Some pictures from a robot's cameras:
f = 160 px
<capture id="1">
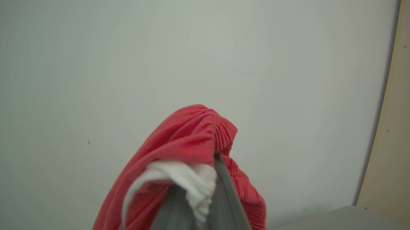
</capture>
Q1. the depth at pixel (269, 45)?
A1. 46.4 cm

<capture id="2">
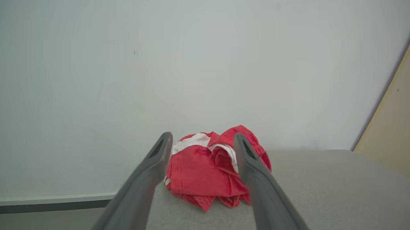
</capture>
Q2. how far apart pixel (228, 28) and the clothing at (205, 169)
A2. 45.1 cm

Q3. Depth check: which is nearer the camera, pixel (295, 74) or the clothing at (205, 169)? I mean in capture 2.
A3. the clothing at (205, 169)

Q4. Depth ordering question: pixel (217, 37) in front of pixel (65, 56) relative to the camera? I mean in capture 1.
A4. no

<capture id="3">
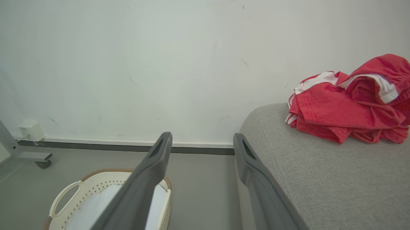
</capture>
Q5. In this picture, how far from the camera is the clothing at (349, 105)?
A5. 26.0 cm

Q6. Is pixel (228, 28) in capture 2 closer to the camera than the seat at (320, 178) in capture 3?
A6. no

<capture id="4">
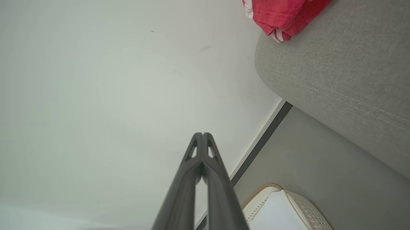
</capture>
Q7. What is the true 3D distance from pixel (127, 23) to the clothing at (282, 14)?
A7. 43.8 cm

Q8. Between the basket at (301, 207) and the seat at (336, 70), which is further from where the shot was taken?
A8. the basket

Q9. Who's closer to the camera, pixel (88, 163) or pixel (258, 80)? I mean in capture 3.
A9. pixel (258, 80)

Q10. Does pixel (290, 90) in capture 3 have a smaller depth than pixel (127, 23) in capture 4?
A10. no

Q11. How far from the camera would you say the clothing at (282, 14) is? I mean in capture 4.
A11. 20.4 cm

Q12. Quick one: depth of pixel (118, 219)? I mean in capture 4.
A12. 85.4 cm

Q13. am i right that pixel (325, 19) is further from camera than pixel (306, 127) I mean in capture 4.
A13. no

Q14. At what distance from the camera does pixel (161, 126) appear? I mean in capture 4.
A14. 61.8 cm

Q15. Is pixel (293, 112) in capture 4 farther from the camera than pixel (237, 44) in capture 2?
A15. yes

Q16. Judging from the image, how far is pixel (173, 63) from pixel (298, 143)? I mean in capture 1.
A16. 56.8 cm

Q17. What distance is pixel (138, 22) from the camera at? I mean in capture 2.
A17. 41.4 cm

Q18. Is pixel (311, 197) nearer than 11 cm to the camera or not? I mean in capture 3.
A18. no

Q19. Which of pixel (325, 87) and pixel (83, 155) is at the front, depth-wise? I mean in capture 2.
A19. pixel (83, 155)

